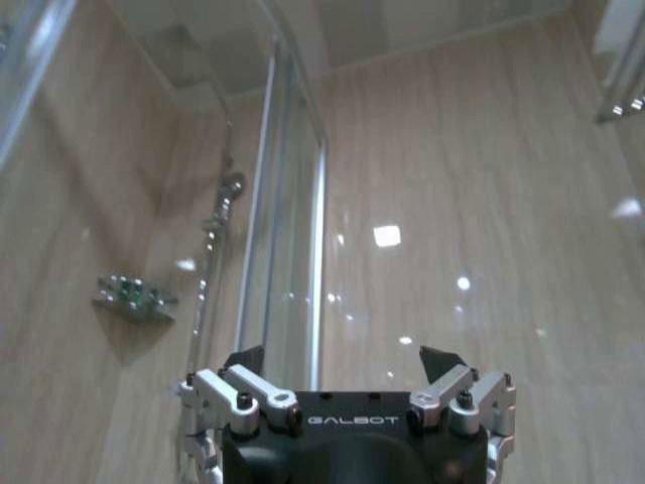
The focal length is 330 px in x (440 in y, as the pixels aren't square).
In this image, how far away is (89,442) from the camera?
1.230 meters

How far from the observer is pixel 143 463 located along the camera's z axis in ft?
3.942

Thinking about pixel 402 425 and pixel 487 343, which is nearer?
pixel 402 425

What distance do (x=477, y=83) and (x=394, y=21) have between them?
1.393 feet

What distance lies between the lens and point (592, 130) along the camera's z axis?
1208 millimetres

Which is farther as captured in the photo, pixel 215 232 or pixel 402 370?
pixel 215 232

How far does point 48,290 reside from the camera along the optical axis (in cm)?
114.4

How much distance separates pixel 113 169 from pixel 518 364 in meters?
1.661

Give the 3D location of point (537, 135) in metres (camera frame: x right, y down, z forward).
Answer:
(0.821, -0.320, 1.262)

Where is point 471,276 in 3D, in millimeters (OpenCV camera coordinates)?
(507, 78, 1135)

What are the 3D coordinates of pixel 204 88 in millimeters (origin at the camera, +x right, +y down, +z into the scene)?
(-638, -629, 1745)

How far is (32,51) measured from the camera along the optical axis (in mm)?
746

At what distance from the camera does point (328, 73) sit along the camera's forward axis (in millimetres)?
1684

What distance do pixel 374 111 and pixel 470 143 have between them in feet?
1.431

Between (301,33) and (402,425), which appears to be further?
(301,33)

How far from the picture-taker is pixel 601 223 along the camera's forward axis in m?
1.083

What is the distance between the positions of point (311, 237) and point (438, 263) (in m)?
0.481

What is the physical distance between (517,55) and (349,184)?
0.841 meters

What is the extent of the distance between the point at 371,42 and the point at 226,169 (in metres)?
0.842

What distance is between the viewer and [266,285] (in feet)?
2.795

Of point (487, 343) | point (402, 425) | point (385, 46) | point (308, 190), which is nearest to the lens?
point (402, 425)

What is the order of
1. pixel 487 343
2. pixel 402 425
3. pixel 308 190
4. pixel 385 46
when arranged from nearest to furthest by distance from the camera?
pixel 402 425, pixel 487 343, pixel 308 190, pixel 385 46

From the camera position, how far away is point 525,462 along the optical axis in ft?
2.982
